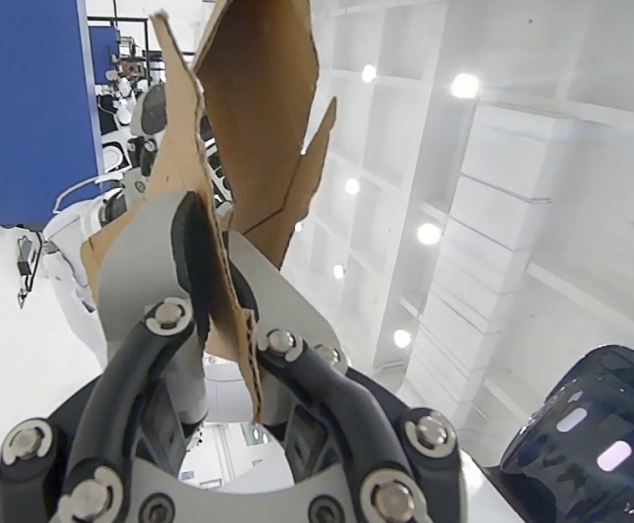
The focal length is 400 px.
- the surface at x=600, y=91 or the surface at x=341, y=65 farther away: surface at x=341, y=65
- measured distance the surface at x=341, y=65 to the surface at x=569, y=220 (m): 4.46
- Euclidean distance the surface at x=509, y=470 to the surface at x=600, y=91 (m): 4.58
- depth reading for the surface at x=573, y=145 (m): 4.34
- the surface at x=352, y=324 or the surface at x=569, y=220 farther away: surface at x=352, y=324
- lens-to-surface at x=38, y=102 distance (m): 0.83
